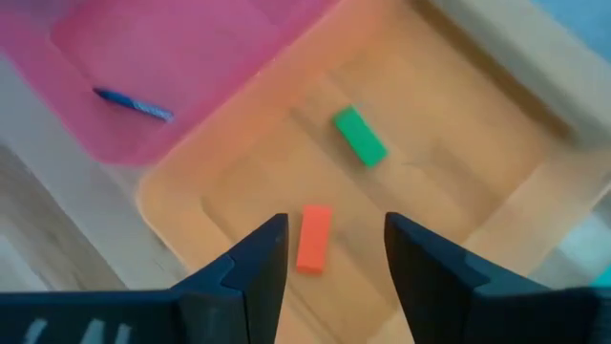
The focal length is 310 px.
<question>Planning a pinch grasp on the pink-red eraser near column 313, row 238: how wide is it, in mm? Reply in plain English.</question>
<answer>Width-wise, the pink-red eraser near column 313, row 238 comes in at 21 mm.</answer>
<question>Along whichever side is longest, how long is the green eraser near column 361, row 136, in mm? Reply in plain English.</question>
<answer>Measured along its longest side, the green eraser near column 361, row 136 is about 49 mm.</answer>
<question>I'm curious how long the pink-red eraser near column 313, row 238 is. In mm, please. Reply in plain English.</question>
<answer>End to end, the pink-red eraser near column 313, row 238 spans about 53 mm.</answer>
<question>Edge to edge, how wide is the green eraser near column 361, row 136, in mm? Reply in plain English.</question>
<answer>The green eraser near column 361, row 136 has a width of 21 mm.</answer>
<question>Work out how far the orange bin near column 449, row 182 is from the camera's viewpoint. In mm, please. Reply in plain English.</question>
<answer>Measured from the camera, the orange bin near column 449, row 182 is 239 mm away.</answer>
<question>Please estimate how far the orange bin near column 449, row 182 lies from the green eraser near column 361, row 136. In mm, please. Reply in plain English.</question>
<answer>The real-world distance between the orange bin near column 449, row 182 and the green eraser near column 361, row 136 is approximately 77 mm.</answer>
